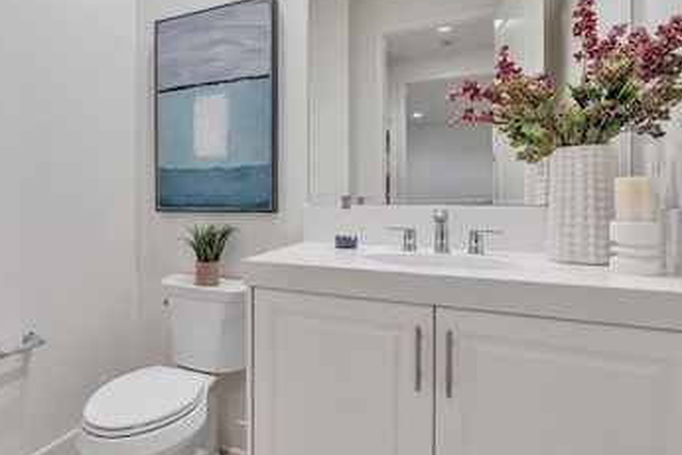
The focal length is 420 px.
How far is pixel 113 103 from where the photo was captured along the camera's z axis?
5.28 feet

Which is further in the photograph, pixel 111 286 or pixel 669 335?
pixel 111 286

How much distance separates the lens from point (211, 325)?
151cm

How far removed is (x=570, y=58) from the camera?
54.3 inches

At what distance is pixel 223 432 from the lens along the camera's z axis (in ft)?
5.66

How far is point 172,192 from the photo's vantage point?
67.6 inches

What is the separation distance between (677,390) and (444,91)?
0.98 metres

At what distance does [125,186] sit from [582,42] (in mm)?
1675

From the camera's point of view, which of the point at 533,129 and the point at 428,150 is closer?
the point at 533,129

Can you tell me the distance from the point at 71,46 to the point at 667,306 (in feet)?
6.09

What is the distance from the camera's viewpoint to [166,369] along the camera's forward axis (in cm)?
145

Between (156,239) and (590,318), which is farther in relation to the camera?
(156,239)

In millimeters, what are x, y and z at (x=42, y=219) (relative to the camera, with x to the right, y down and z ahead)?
(-1096, -26, 1314)

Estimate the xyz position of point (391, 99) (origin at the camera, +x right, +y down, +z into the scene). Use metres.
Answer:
(0.14, -0.46, 1.56)

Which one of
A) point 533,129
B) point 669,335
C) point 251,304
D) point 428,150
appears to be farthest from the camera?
point 428,150

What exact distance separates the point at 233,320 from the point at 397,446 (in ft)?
2.38

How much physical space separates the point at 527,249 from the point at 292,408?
0.87 metres

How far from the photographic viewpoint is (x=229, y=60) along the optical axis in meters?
1.60

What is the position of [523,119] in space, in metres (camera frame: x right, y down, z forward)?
(0.46, -0.31, 1.31)

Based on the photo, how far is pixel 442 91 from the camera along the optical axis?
4.99 feet

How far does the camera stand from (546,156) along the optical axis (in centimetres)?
133

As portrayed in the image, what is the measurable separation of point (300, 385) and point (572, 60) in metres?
1.18

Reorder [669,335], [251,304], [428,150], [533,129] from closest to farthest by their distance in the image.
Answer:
[669,335] → [251,304] → [533,129] → [428,150]
